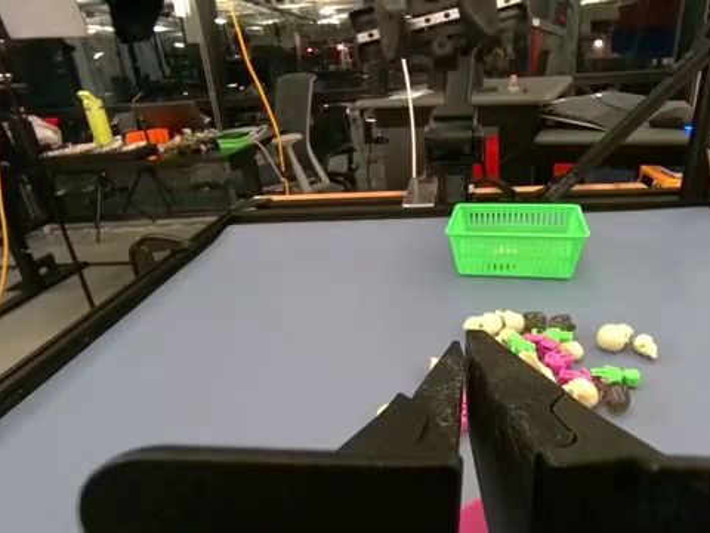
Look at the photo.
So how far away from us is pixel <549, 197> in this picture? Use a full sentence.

Seen from the camera, pixel <549, 197> lies at a depth of 27.7 inches.

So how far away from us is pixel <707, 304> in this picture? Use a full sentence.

Seen from the camera, pixel <707, 304> lies at a depth of 16.8 inches.

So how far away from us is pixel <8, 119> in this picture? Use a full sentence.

Seen from the camera, pixel <8, 119> lies at a depth of 74.0 inches.

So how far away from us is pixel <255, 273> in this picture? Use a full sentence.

Seen from the camera, pixel <255, 273> lies at a depth of 24.0 inches.

